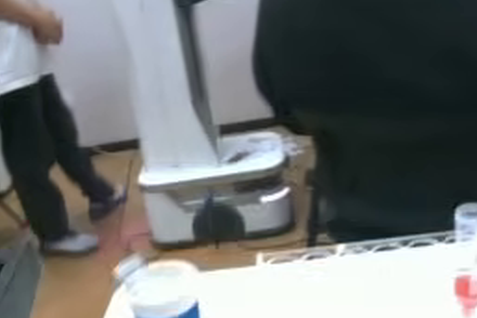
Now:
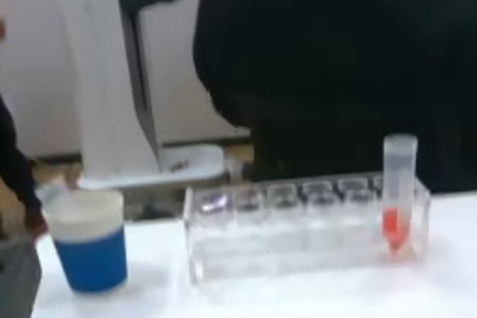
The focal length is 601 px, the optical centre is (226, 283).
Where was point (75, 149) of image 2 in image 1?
[134, 139]
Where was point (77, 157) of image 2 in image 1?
[137, 146]
